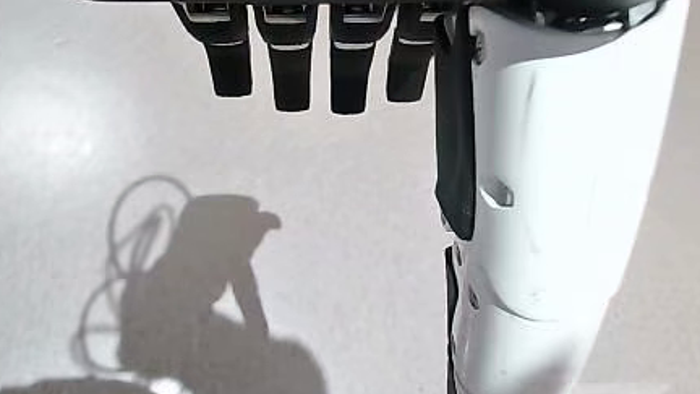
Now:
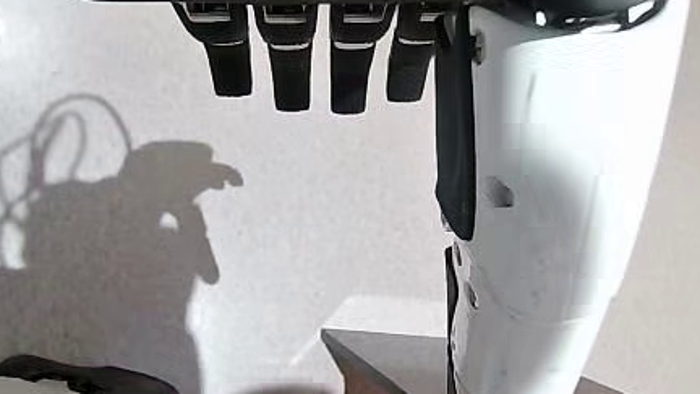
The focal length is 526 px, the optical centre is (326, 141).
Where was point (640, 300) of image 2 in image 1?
out of view
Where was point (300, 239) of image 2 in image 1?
[397, 330]
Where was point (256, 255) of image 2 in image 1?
[354, 353]
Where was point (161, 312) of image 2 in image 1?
out of view
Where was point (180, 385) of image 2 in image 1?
out of view
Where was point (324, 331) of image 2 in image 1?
out of view
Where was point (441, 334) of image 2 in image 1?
out of view
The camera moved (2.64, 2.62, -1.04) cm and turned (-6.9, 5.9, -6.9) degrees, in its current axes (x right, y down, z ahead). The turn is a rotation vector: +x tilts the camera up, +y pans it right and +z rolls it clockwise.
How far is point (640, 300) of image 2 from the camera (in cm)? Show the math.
In image 1: out of view, so can't triangulate
Depth ≈ 75.1 cm
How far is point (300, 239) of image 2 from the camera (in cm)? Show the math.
In image 1: (397, 330)
Lens distortion: small
With the camera's turn undone = (397, 330) rotated by (6.9, -5.9, 6.9) degrees = (322, 264)
Disparity in y = 264 - 239 = 25 px
Pixels from centre = 264 - 141 = 123 px
Depth = (focal length · move down - pixels from centre · move ahead) / disparity = (526 · 2.62 - 123 · (-1.04)) / 25 = (1378.12 - (-127.92)) / 25 = 1506.04 / 25 = 60.2 cm
